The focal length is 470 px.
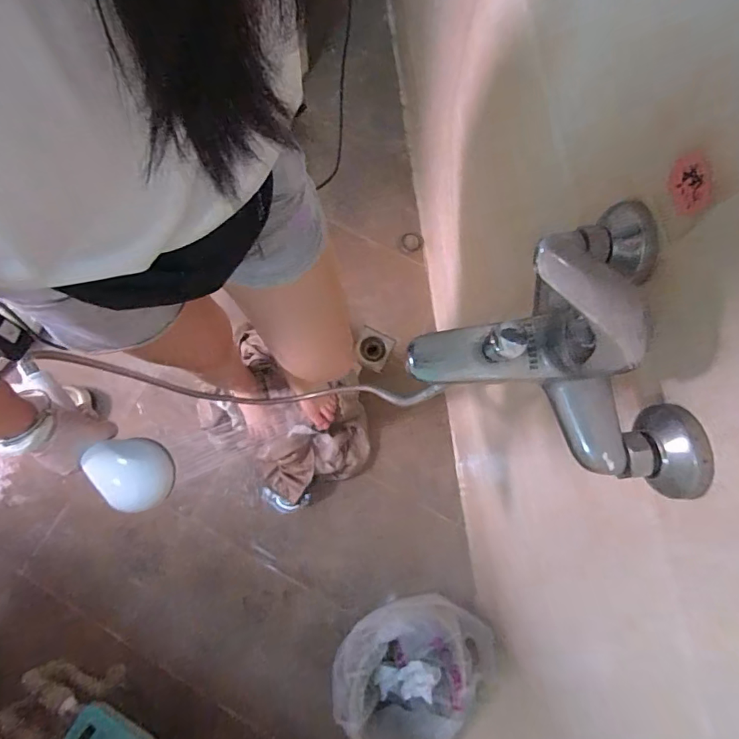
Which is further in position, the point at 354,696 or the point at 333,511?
the point at 333,511

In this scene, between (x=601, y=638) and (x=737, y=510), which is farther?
(x=601, y=638)

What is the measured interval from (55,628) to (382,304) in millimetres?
1067

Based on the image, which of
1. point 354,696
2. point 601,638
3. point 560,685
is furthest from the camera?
point 354,696

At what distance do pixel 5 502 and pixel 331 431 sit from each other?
82.6 cm

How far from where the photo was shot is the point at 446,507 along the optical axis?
3.692 ft

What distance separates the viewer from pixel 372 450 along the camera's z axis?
3.865 feet

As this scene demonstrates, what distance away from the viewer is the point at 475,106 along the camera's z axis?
677 mm

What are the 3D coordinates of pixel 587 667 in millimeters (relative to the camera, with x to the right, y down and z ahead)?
(220, 300, 484)

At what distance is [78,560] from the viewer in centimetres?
110.9

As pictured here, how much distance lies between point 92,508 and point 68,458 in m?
0.792

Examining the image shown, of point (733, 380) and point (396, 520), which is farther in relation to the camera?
point (396, 520)

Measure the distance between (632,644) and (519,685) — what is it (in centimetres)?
37.5

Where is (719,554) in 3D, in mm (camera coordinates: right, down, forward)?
(208, 109, 281)

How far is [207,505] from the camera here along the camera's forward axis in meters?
1.176

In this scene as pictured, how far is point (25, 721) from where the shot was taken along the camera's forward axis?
859 millimetres

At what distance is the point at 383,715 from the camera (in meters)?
0.792

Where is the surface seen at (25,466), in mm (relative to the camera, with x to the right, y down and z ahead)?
(-875, 244, 1208)

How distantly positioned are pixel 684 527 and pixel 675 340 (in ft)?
0.403

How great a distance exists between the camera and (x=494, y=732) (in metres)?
0.703

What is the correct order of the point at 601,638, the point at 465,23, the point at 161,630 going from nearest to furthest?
the point at 601,638 → the point at 465,23 → the point at 161,630

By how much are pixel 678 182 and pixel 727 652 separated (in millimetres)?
282

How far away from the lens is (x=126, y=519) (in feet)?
3.779
